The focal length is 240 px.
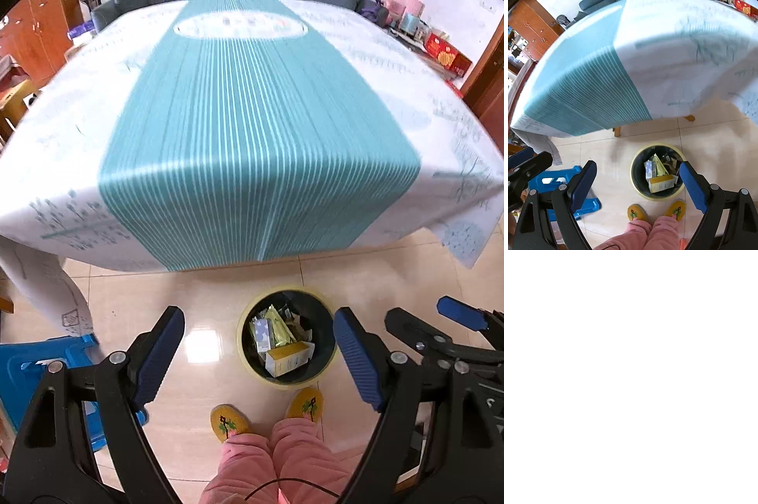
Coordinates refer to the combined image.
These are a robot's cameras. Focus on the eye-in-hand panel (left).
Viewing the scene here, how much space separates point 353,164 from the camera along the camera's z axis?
15.8cm

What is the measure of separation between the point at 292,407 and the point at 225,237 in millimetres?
704

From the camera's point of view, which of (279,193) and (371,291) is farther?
(371,291)

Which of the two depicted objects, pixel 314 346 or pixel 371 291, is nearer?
pixel 314 346

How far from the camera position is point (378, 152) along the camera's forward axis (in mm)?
162

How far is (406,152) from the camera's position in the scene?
0.544ft

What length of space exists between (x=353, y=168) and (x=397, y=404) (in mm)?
157

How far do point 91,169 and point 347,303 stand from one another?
3.018ft

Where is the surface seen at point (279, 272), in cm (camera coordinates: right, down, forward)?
(10.2, 7.5, 89.2)

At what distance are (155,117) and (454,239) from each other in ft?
1.64

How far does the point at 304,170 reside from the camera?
15.8cm

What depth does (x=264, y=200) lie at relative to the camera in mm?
181

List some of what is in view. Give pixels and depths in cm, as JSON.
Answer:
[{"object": "counter", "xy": [259, 128], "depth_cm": 16.2}, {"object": "yellow toothpaste box", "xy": [289, 358], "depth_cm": 56.6}, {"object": "small purple carton", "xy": [262, 333], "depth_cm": 65.2}, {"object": "yellow-rimmed trash bin", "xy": [244, 363], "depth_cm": 52.5}]

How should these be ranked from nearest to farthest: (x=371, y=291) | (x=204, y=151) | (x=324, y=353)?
(x=204, y=151), (x=324, y=353), (x=371, y=291)

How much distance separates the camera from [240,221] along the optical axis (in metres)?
0.21

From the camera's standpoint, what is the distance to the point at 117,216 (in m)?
0.17

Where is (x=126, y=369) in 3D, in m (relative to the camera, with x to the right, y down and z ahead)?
(-0.051, 0.048, 0.078)

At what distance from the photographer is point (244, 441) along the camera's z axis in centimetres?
53.9
